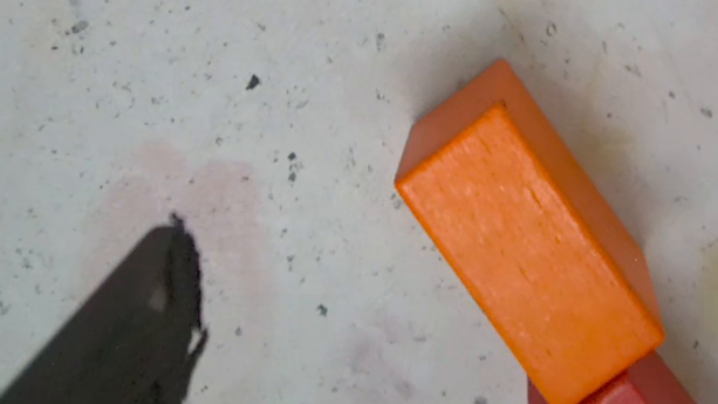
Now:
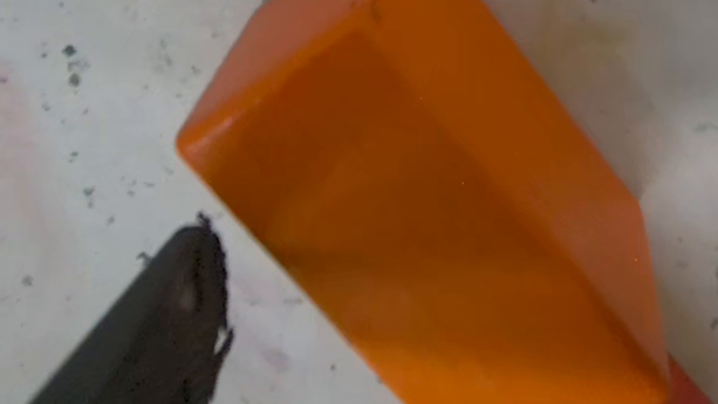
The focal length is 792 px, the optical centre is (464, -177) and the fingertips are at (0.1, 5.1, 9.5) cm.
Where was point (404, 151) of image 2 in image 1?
[518, 184]
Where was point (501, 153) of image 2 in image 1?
[566, 191]
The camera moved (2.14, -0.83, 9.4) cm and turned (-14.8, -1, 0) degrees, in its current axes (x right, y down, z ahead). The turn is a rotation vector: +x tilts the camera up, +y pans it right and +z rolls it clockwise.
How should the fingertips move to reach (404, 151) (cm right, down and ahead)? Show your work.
In image 1: (518, 184)
Lens distortion: small, but non-square pixels can throw off triangulation
Depth by eye ≈ 8.9 cm
Right of the camera ≈ -0.7 cm
Down from the camera ≈ 3.4 cm
From the fingertips = (right, down, depth) - fingertips = (-0.7, 3.4, 8.9) - (0.1, 5.1, 9.5) = (-0.8, -1.7, -0.6) cm
Would the fingertips close on that exact spot? maybe
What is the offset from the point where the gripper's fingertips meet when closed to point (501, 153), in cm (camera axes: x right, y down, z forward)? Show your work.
In image 1: (566, 191)
Lens distortion: small, but non-square pixels can throw off triangulation
Depth by eye ≈ 9.4 cm
Right of the camera ≈ 0.4 cm
Down from the camera ≈ 3.7 cm
From the fingertips = (right, down, depth) - fingertips = (0.4, 3.7, 9.4) - (0.1, 5.1, 9.5) = (0.3, -1.4, -0.1) cm
Would the fingertips close on that exact spot? maybe
